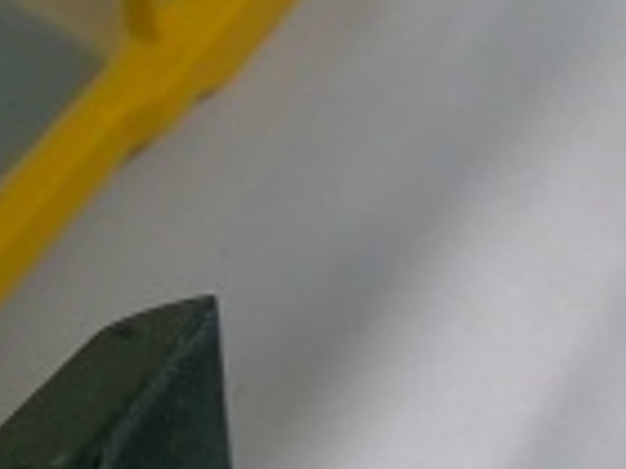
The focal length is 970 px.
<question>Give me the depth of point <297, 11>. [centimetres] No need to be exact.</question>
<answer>Roughly 30 cm from the viewpoint.</answer>
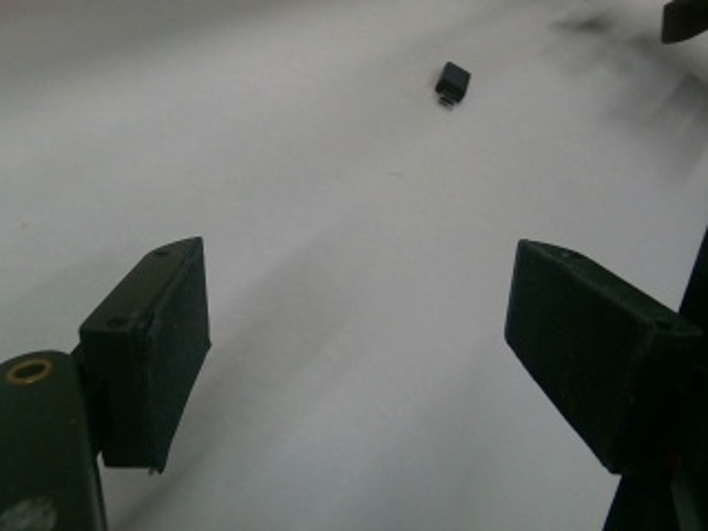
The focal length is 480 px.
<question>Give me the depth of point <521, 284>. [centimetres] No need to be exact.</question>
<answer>Roughly 10 cm from the viewpoint.</answer>
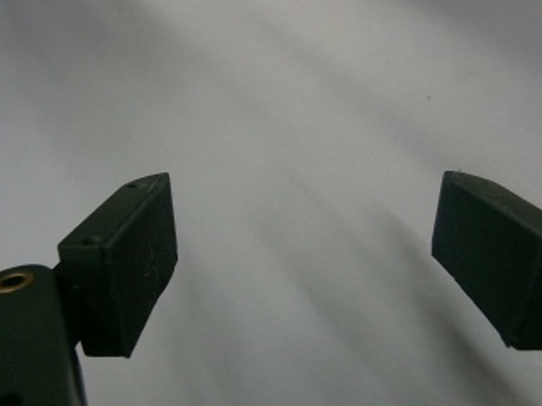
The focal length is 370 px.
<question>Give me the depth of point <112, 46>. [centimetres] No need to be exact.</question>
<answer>Roughly 21 cm from the viewpoint.</answer>
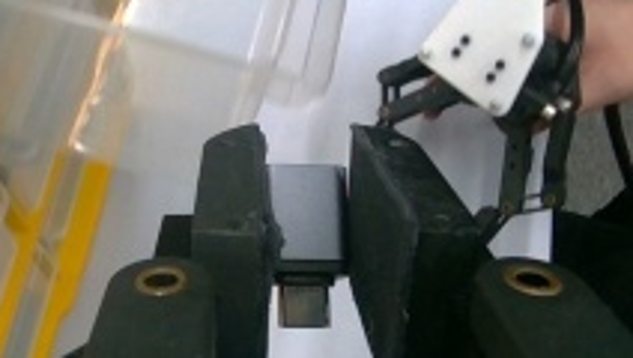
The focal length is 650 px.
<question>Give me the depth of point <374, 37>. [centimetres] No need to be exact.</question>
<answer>Roughly 49 cm from the viewpoint.</answer>
